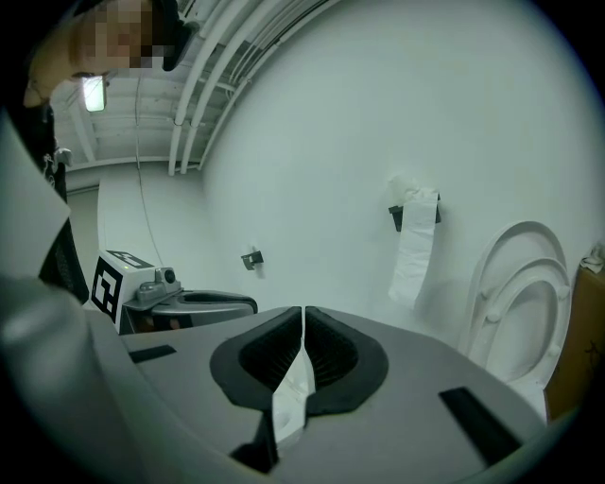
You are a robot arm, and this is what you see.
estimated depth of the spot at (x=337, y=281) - 73.4cm
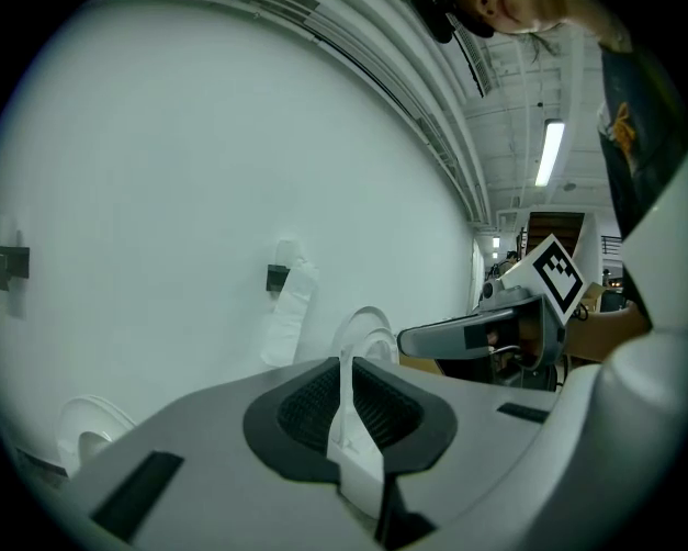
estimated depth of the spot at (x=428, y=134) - 134.0cm
